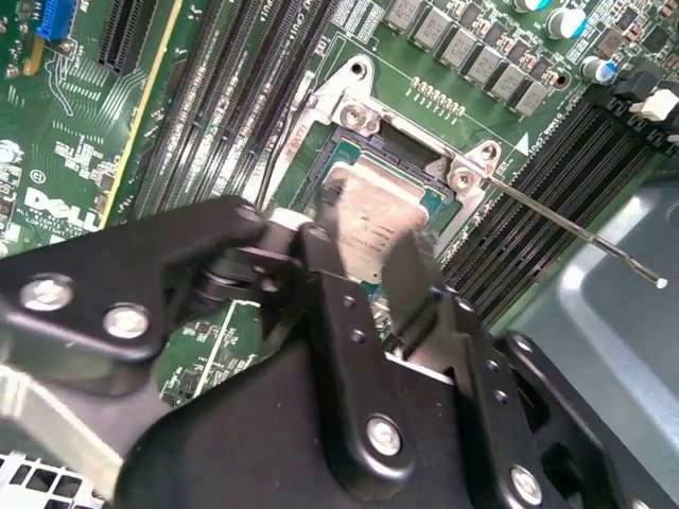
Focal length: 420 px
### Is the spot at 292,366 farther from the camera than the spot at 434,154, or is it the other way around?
The spot at 434,154

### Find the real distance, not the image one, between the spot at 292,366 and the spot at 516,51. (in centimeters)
12.3 cm

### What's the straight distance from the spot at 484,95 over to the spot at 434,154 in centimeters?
2.5 cm

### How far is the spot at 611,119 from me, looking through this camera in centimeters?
14.5 cm

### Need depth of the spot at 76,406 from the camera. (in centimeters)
5.9 cm

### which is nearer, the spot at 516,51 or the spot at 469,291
The spot at 516,51

